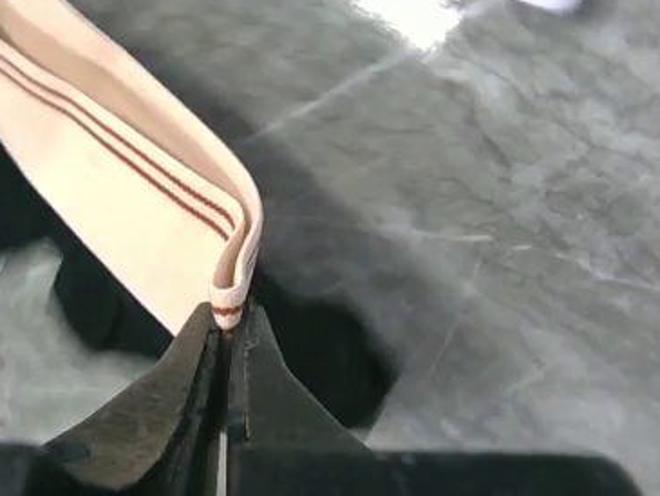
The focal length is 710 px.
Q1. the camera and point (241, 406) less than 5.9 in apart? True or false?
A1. True

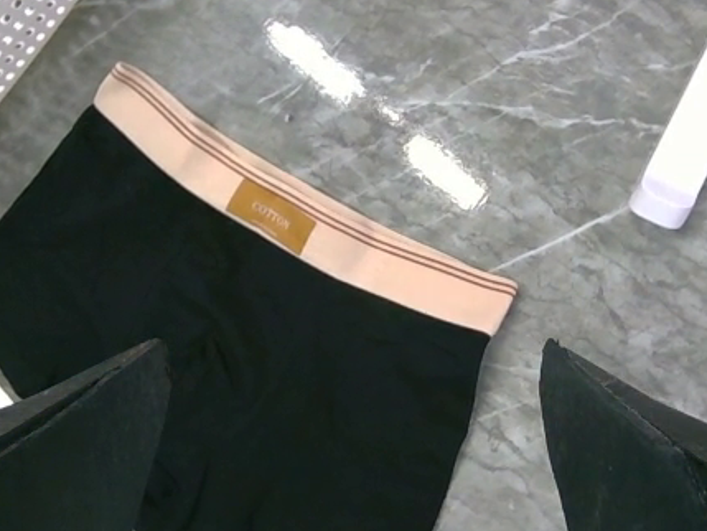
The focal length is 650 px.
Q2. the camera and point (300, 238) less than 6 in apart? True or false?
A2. False

